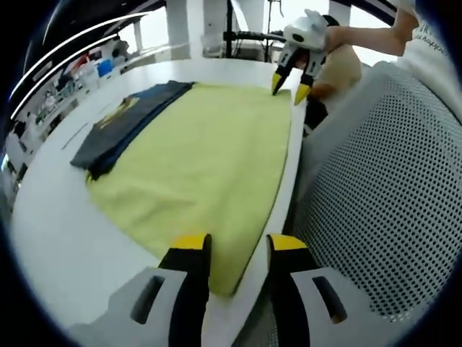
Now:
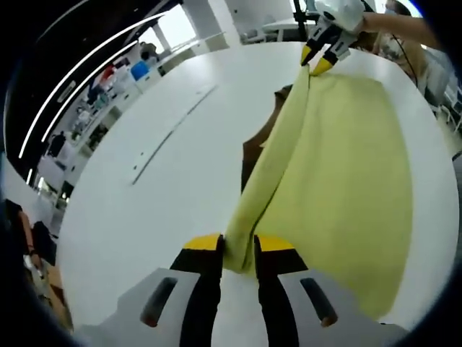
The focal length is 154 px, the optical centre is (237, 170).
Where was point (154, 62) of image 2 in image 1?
[121, 61]
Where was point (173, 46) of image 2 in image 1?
[144, 48]
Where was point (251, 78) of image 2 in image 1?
[141, 88]
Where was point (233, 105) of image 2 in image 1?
[117, 106]
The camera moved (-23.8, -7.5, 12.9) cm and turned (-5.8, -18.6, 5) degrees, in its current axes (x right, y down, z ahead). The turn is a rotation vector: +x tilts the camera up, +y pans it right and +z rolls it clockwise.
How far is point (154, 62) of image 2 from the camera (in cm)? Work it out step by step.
Match in image 1: (121, 61)
Lens distortion: too large to triangulate
Estimated depth: about 252.1 cm
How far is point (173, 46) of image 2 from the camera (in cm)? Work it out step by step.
Match in image 1: (144, 48)
Lens distortion: too large to triangulate
Estimated depth: about 351.5 cm
